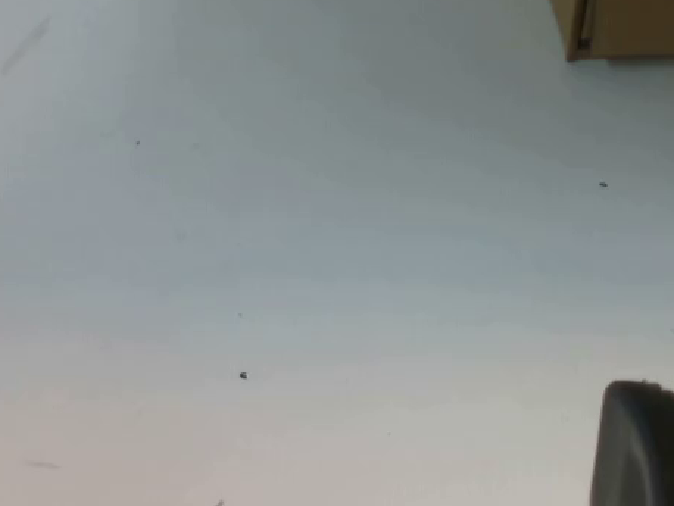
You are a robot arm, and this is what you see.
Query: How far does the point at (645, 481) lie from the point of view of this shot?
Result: Depth: 9.2 cm.
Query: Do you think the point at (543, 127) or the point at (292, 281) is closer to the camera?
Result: The point at (292, 281) is closest.
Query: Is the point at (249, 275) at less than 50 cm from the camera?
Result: yep
